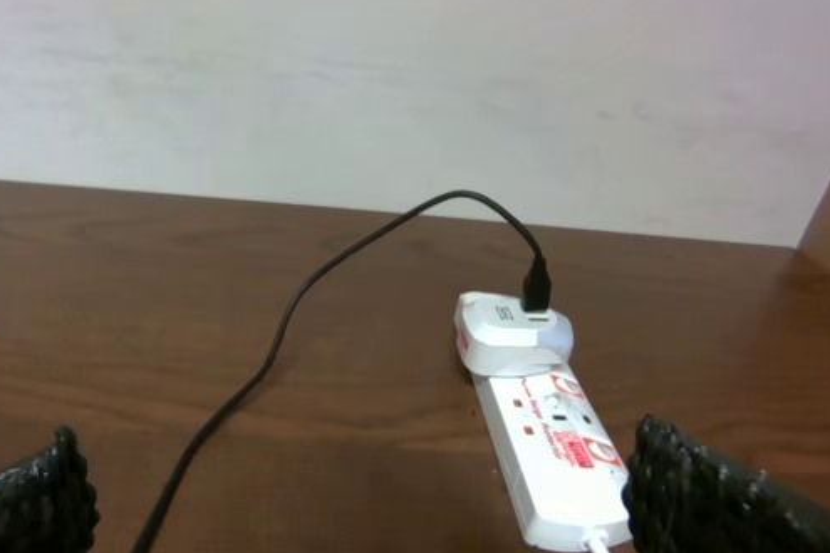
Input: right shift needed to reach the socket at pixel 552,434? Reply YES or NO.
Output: YES
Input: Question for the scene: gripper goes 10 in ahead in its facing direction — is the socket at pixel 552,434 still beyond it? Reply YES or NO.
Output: NO
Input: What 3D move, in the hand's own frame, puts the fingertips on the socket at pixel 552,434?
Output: right: 4.4 in, then down: 5.1 in, then forward: 6.7 in
